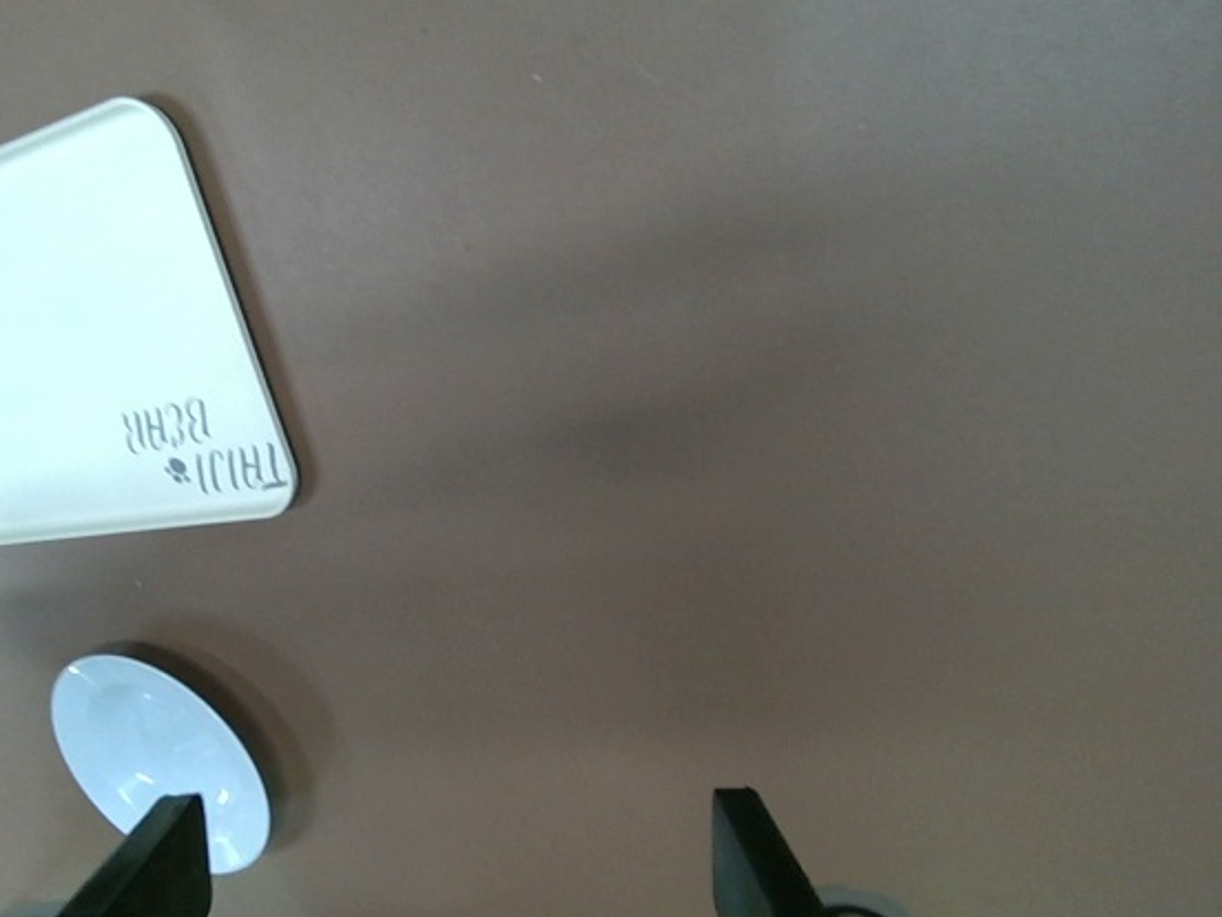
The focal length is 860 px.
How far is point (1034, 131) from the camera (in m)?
0.344
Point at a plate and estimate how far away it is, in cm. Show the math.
Position in the image: (142, 740)
Endpoints: (70, 663), (248, 863)
Apparent size = √((248 − 70)² + (863 − 663)²) = 268 px
True size ≈ 22.1 cm
Depth = focal length × true size ÷ apparent size = 860 × 22.1 ÷ 268 = 70.9 cm
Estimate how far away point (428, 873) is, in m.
0.680
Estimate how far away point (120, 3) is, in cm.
47.7
